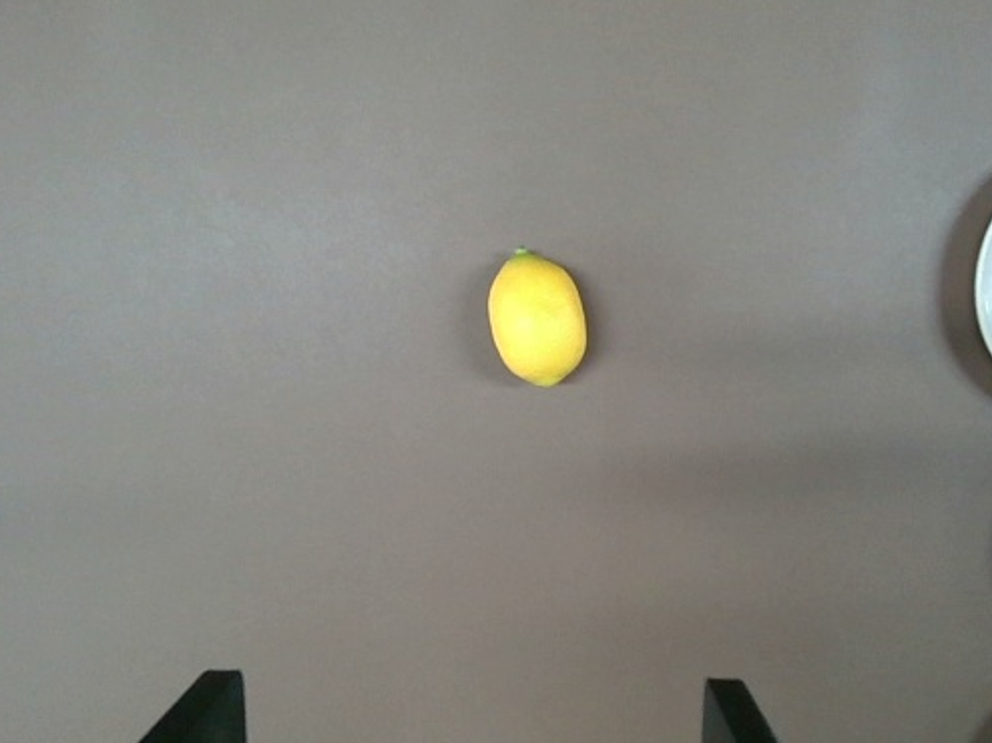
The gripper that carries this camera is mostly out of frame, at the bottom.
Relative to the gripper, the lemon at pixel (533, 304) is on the right.
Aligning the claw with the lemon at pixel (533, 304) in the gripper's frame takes 15 millimeters right and 108 millimeters up.
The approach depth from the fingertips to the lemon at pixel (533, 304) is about 345 millimeters.
